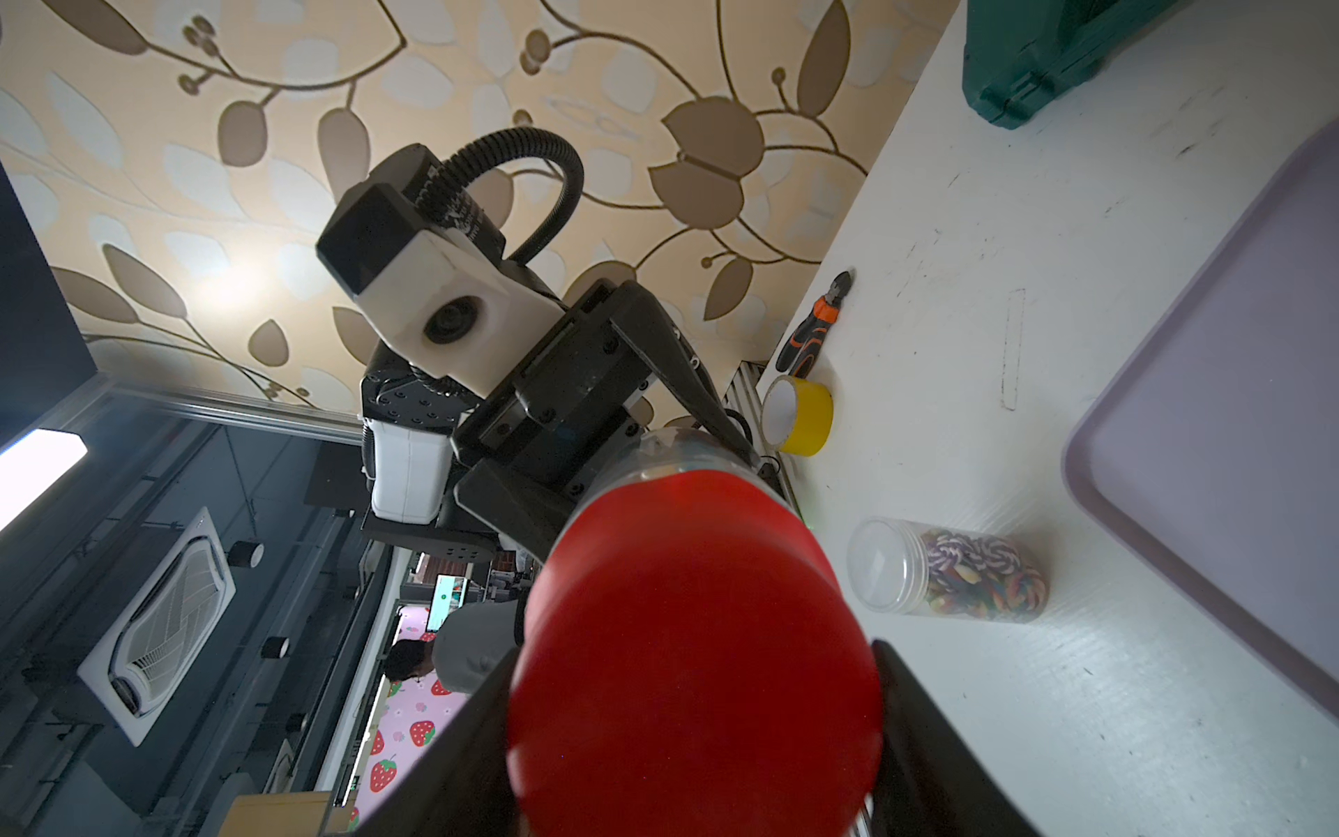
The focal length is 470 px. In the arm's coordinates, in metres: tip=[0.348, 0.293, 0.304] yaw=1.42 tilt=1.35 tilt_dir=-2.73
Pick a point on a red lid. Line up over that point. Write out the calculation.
Red lid: at (697, 638)
Going straight down, the gripper lands at: (1333, 688)
Offset right in the image ≈ 0.028 m (measured in the arm's xy plane; from this camera angle, the point appears left of the landing spot)
Offset up in the image ≈ 0.004 m
Image right, in the arm's axes = (cos(yaw), sin(yaw)) = (cos(1.42), sin(1.42)) = (0.150, 0.989)
Image up, in the arm's axes = (-sin(yaw), cos(yaw)) = (-0.989, 0.150)
Move = offset right * image right + offset up * image up = 0.028 * (0.150, 0.989) + 0.004 * (-0.989, 0.150) = (0.000, 0.028) m
New position = tip + move = (0.348, 0.293) + (0.000, 0.028) = (0.348, 0.321) m
Distance to move = sqrt(0.000^2 + 0.028^2) = 0.028 m
Lined up before the move (within 0.02 m)? 0.028 >= 0.02, so no
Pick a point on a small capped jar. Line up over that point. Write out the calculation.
Small capped jar: at (956, 572)
Going straight down, the gripper lands at: (1333, 688)
Offset right in the image ≈ -0.105 m
Offset up in the image ≈ 0.057 m
Image right, in the arm's axes = (cos(yaw), sin(yaw)) = (cos(1.42), sin(1.42)) = (0.150, 0.989)
Image up, in the arm's axes = (-sin(yaw), cos(yaw)) = (-0.989, 0.150)
Move = offset right * image right + offset up * image up = -0.105 * (0.150, 0.989) + 0.057 * (-0.989, 0.150) = (-0.072, -0.095) m
New position = tip + move = (0.348, 0.293) + (-0.072, -0.095) = (0.276, 0.198) m
Distance to move = sqrt((-0.072)^2 + (-0.095)^2) = 0.119 m
Lined up before the move (within 0.02 m)? 0.119 >= 0.02, so no
